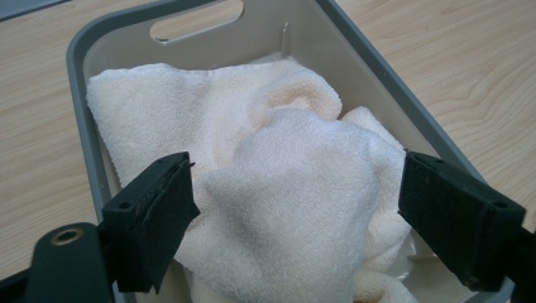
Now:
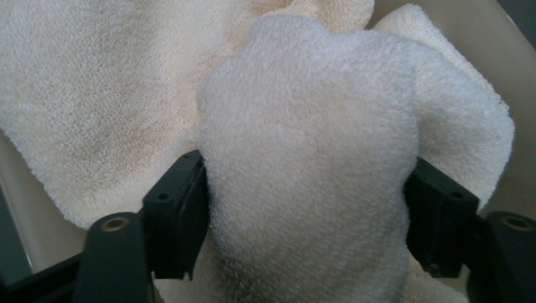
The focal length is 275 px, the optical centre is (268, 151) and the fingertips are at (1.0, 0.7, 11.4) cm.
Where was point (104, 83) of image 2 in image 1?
[174, 136]
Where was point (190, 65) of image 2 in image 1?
[226, 131]
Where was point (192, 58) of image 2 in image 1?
[228, 128]
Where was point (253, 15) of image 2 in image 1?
[268, 107]
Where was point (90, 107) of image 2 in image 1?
[164, 149]
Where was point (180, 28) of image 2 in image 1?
[221, 111]
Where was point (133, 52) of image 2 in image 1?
[191, 122]
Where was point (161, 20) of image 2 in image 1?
[209, 106]
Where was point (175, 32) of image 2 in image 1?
[217, 113]
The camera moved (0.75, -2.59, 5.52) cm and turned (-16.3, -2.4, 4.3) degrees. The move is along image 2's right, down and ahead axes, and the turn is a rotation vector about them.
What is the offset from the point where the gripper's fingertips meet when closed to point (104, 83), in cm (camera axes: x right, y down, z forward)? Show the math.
Same point in image 1: (174, 136)
Lens distortion: small
Corrected for the turn = (174, 136) rotated by (16.3, 2.4, -4.3) degrees = (178, 62)
Disparity in x = 178 - 104 = 74 px
Pixels from centre = 178 - 268 = -90 px
Depth = (focal length * move right - pixels from centre * move ahead) / disparity = (275 * 0.75 - (-90) * 5.52) / 74 = (206.25 - (-496.8)) / 74 = 703.05 / 74 = 9.5 cm
Right of the camera = (x - centre x) * depth / focal length = (104 - 268) * 9.5 / 275 = -5.7 cm
Down from the camera = (y - centre y) * depth / focal length = (83 - 151) * 9.5 / 275 = -2.3 cm
Offset = (right, down, depth) - fingertips = (-5.7, -2.3, 9.5) - (1.0, 0.7, 11.4) = (-6.7, -3.0, -1.9) cm
Between the fingers? no
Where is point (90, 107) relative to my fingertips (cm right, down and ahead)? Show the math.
Same point in image 1: (164, 149)
Lens distortion: small
Corrected for the turn = (164, 149) rotated by (16.3, 2.4, -4.3) degrees = (170, 77)
Disparity in x = 170 - 90 = 80 px
Pixels from centre = 170 - 268 = -98 px
Depth = (focal length * move right - pixels from centre * move ahead) / disparity = (275 * 0.75 - (-98) * 5.52) / 80 = (206.25 - (-540.96)) / 80 = 747.21 / 80 = 9.3 cm
Right of the camera = (x - centre x) * depth / focal length = (90 - 268) * 9.3 / 275 = -6.0 cm
Down from the camera = (y - centre y) * depth / focal length = (107 - 151) * 9.3 / 275 = -1.5 cm
Offset = (right, down, depth) - fingertips = (-6.0, -1.5, 9.3) - (1.0, 0.7, 11.4) = (-7.0, -2.2, -2.1) cm
Between the fingers? no
